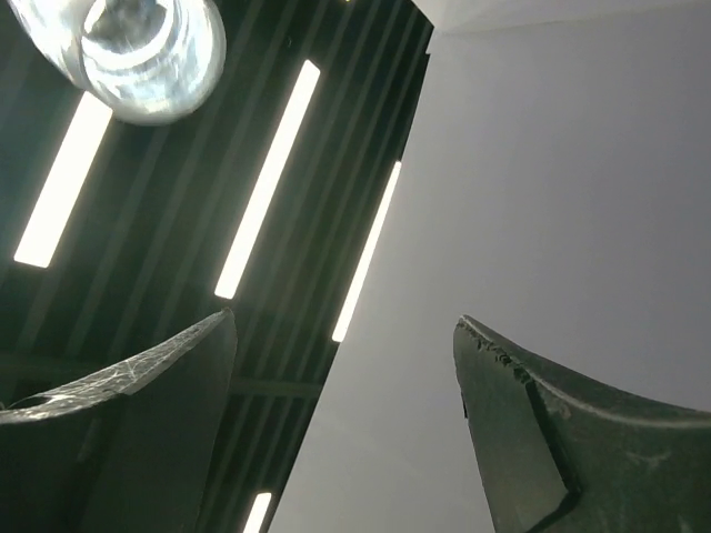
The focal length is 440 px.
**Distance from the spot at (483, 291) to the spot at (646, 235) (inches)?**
9.6 in

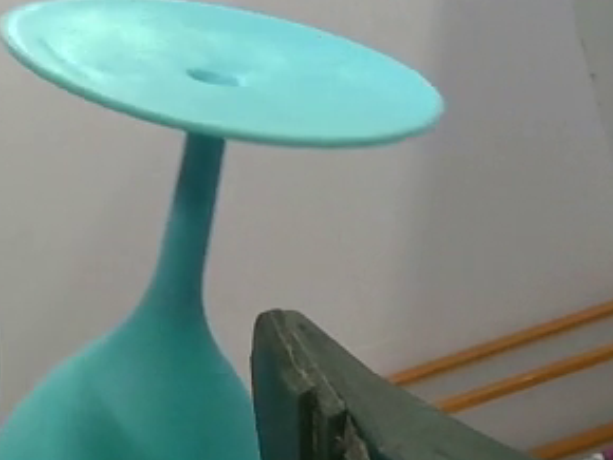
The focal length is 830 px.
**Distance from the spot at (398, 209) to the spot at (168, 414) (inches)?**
28.1 in

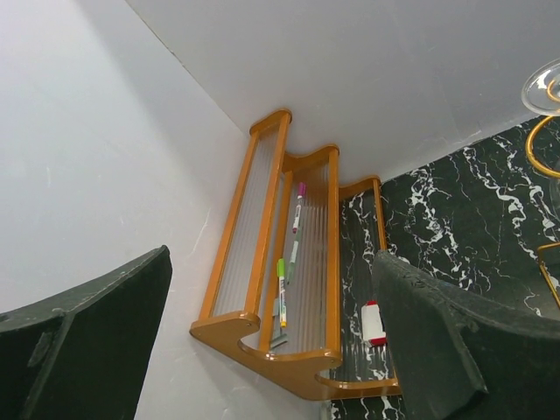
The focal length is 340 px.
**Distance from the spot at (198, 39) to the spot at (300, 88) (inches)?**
8.8 in

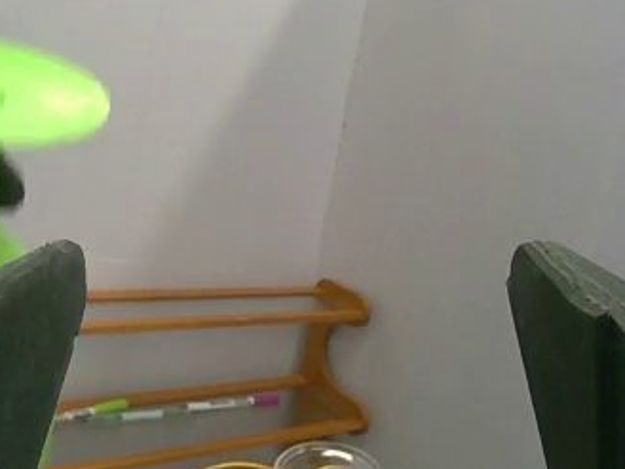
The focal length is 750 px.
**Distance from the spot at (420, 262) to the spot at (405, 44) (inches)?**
11.1 in

